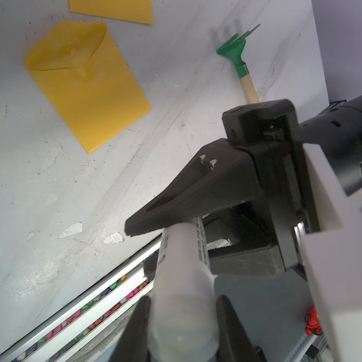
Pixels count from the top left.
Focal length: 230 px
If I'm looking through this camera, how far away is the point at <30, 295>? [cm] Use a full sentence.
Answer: The point at <30, 295> appears at a camera distance of 29.5 cm.
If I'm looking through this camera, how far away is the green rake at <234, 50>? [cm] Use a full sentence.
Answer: The green rake at <234, 50> appears at a camera distance of 40.5 cm.
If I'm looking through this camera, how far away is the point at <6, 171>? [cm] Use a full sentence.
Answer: The point at <6, 171> appears at a camera distance of 27.0 cm.
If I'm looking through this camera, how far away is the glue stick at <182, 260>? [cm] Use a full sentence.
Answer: The glue stick at <182, 260> appears at a camera distance of 9.7 cm.
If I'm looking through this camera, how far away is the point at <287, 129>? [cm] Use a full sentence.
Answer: The point at <287, 129> appears at a camera distance of 11.9 cm.
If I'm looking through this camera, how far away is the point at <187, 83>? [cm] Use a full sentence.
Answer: The point at <187, 83> appears at a camera distance of 37.4 cm.
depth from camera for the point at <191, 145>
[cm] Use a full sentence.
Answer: The distance from the camera to the point at <191, 145> is 38.9 cm.
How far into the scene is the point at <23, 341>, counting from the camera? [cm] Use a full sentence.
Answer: The point at <23, 341> has a depth from the camera of 29.8 cm.
